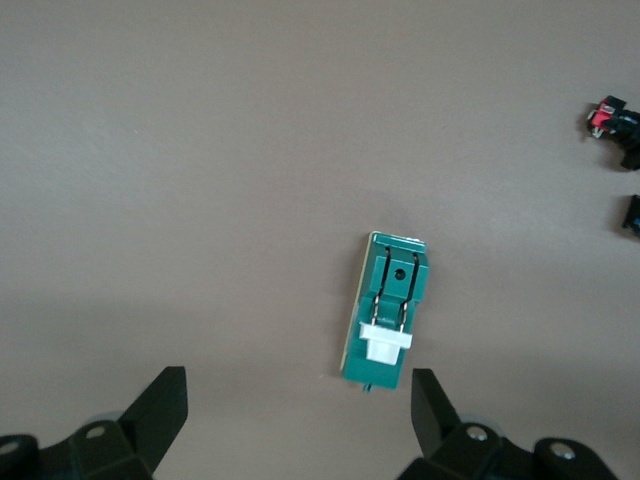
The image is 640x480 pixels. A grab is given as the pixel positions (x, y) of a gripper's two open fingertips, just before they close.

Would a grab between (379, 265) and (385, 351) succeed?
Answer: No

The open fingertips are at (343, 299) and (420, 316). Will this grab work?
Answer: Yes

